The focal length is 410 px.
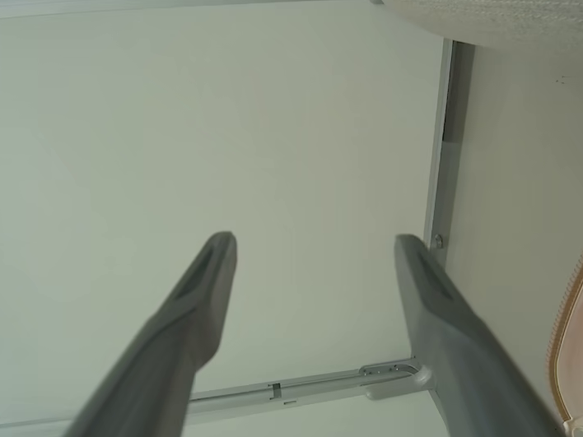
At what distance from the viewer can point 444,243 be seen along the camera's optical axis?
104.4cm

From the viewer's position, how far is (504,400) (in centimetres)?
6.4

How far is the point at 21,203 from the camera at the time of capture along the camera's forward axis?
0.839 m

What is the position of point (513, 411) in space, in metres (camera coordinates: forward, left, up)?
(0.062, -0.035, -0.030)

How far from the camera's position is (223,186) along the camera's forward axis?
87.5cm

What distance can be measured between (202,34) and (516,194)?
2.138 ft

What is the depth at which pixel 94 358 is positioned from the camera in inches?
40.89

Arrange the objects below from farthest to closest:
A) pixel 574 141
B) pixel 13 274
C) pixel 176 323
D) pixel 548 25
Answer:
pixel 13 274 → pixel 574 141 → pixel 548 25 → pixel 176 323

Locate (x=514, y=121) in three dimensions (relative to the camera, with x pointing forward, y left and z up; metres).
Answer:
(0.717, -0.405, 0.177)

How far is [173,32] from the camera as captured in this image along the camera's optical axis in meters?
0.732

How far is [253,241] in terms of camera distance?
942 millimetres

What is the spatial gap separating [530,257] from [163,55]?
2.524ft

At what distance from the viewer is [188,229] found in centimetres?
91.0

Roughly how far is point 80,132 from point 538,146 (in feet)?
2.763

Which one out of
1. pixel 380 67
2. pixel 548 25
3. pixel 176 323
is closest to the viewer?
pixel 176 323

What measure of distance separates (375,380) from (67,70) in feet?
3.327

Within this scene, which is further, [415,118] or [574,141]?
[415,118]

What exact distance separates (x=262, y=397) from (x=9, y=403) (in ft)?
2.217

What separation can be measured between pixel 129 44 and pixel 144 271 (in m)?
0.491

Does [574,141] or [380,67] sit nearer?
[574,141]

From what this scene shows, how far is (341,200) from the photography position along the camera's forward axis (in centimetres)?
92.1

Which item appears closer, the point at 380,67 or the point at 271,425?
the point at 380,67

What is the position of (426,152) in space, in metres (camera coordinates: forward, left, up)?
(0.890, -0.302, 0.147)
